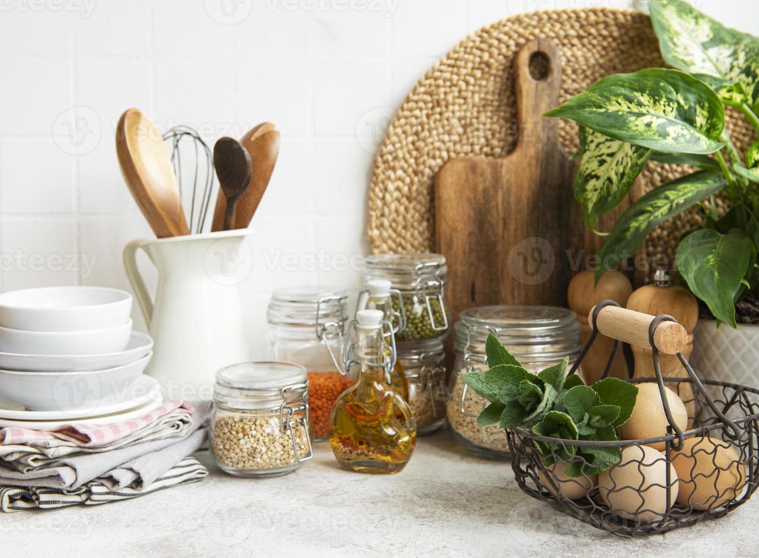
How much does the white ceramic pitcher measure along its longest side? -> close to 0.162 metres
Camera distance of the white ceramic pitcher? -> Around 1.088 metres.
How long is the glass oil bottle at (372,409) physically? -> Maybe 0.152 metres.
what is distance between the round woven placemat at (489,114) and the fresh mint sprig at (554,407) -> Around 0.401 metres.
